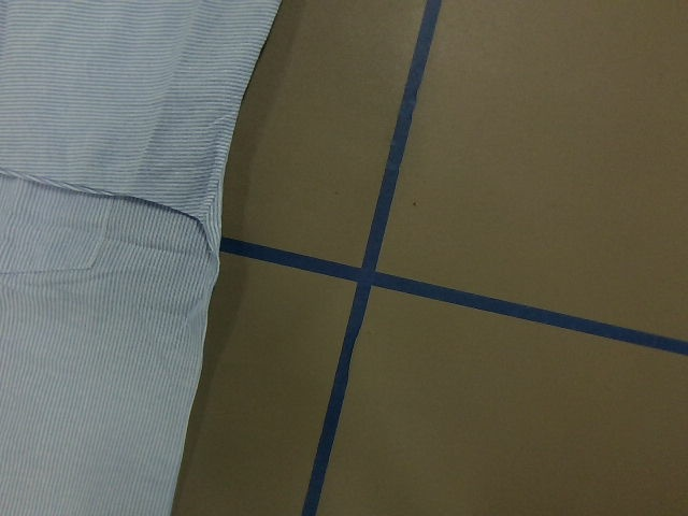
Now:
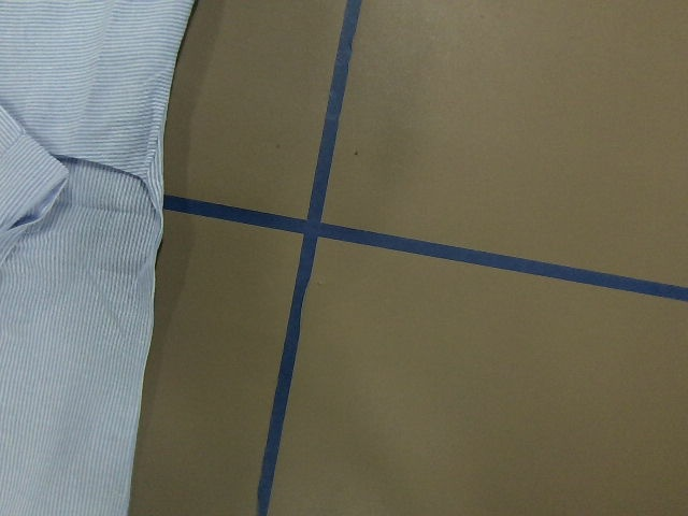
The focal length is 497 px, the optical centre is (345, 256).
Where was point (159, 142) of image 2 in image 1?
[220, 185]
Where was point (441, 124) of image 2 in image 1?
[499, 180]
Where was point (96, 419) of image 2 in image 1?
[137, 461]
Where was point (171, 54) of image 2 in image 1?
[238, 97]
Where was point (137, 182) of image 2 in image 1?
[193, 223]
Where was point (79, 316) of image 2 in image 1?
[126, 355]
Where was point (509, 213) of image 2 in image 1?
[560, 271]
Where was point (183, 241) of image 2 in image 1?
[236, 284]
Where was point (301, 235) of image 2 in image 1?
[355, 283]
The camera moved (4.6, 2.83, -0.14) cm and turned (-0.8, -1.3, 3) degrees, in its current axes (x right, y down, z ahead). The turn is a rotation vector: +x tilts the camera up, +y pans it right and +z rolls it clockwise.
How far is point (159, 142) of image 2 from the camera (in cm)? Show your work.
Same point in image 1: (220, 185)
Lens distortion: small
Without the rotation = (220, 185) rotated by (0.8, 1.3, -3) degrees = (228, 185)
Shift in x = 228 - 159 = 69 px
Pixels from centre = 228 - 345 = -117 px
Depth = (focal length * move right - pixels from centre * move ahead) / shift = (497 * 4.6 - (-117) * (-0.14)) / 69 = (2286.2 - 16.38) / 69 = 2269.82 / 69 = 32.9 cm
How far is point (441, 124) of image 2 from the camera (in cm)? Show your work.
Same point in image 1: (499, 180)
Lens distortion: small
Without the rotation = (499, 180) rotated by (0.8, 1.3, -3) degrees = (507, 164)
Shift in x = 507 - 441 = 66 px
Pixels from centre = 507 - 345 = 162 px
Depth = (focal length * move right - pixels from centre * move ahead) / shift = (497 * 4.6 - 162 * (-0.14)) / 66 = (2286.2 - (-22.68)) / 66 = 2308.88 / 66 = 35.0 cm
